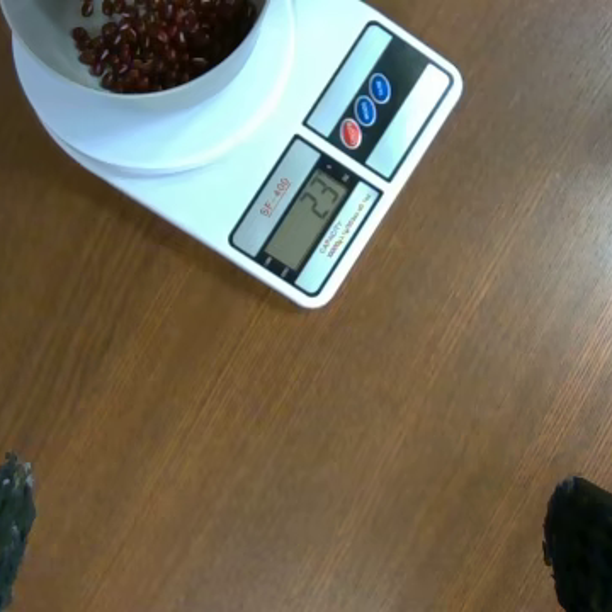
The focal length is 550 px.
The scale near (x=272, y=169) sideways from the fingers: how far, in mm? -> Around 13 millimeters to the left.
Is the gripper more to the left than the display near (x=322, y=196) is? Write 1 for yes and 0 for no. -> 1
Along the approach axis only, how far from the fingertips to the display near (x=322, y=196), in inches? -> Approx. 8.5 inches.
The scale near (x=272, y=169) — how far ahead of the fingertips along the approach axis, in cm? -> The scale near (x=272, y=169) is 22.0 centimeters ahead.
